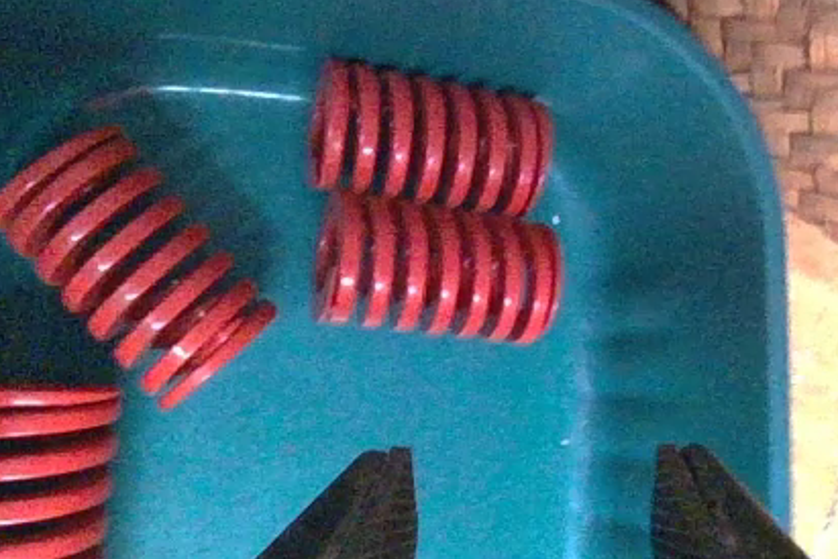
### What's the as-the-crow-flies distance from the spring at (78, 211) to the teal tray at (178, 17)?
approximately 4.3 centimetres

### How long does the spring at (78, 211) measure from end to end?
approximately 5.1 centimetres

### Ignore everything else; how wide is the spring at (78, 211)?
approximately 2.8 centimetres

